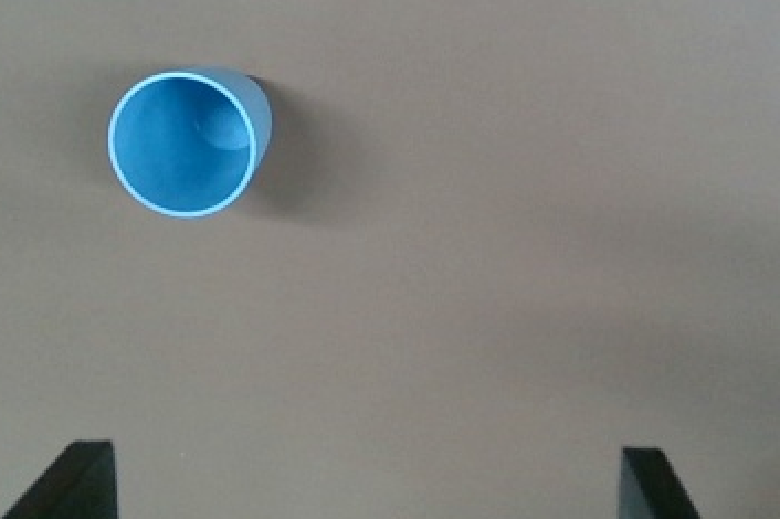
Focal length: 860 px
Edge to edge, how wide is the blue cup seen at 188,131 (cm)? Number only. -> 8.3
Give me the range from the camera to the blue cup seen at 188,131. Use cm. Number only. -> 53.4
